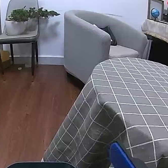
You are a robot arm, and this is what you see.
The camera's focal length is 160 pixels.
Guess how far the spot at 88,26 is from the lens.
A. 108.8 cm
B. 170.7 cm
A

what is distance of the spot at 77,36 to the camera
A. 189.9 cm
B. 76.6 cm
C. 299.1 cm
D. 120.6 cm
D

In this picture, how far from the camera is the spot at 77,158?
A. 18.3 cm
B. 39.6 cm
B

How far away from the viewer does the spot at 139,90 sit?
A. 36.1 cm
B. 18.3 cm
A

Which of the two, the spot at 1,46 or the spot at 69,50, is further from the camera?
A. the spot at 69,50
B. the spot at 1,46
B

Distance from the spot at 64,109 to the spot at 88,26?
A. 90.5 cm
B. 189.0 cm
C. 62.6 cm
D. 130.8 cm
C

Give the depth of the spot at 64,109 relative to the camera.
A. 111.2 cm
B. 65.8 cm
A

